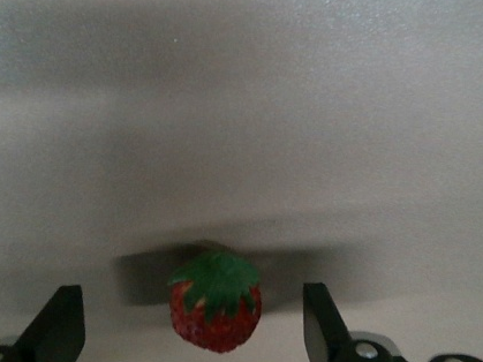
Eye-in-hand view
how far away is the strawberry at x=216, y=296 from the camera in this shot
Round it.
Approximately 6 inches

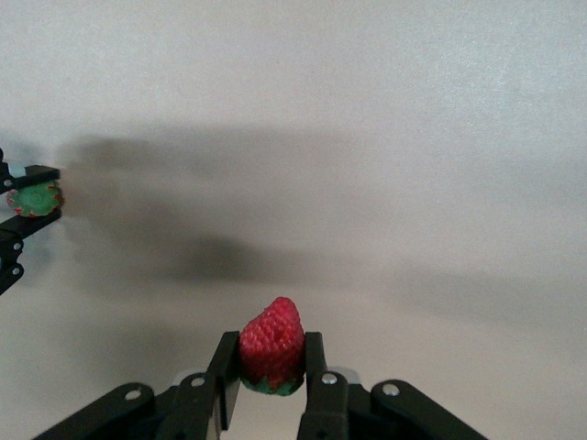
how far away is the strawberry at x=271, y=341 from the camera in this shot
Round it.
Approximately 6 inches

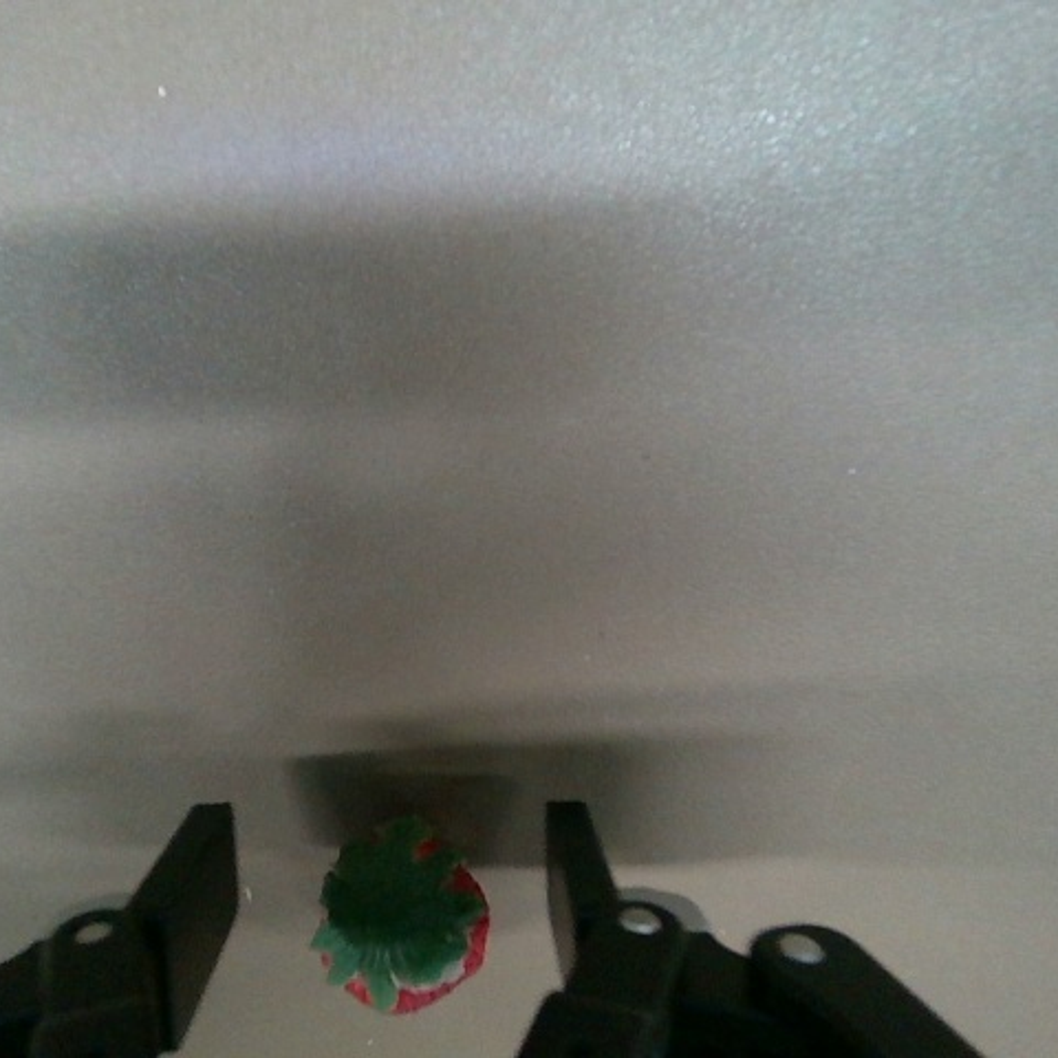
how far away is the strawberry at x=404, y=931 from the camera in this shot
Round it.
Approximately 6 inches

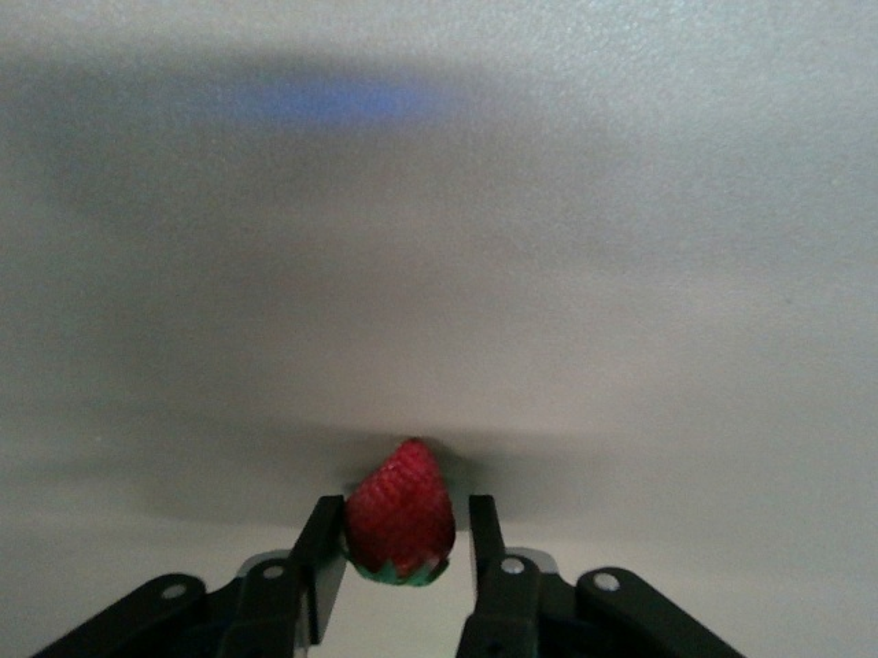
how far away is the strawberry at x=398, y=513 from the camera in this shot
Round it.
Approximately 5 inches

